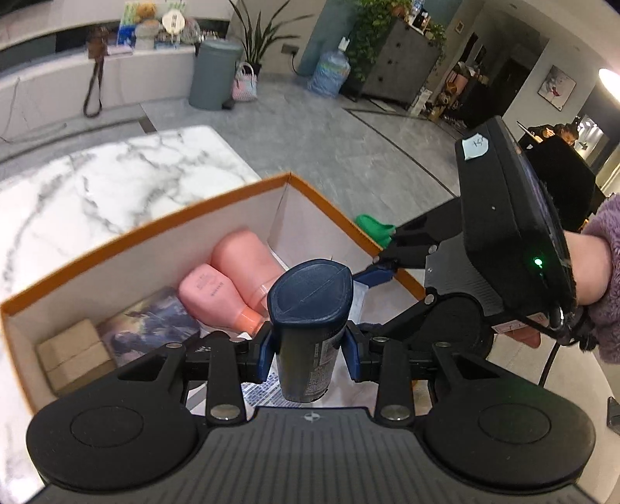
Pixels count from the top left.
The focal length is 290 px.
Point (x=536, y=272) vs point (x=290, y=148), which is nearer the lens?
point (x=536, y=272)

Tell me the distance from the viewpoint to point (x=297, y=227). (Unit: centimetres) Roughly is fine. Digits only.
33

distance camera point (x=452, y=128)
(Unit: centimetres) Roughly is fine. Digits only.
366

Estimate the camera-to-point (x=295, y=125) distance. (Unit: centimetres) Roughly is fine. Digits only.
161

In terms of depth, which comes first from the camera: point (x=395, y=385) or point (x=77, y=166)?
point (x=395, y=385)

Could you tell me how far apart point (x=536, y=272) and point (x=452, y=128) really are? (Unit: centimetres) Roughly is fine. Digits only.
455

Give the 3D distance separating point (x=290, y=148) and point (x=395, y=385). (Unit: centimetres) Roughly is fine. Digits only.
147

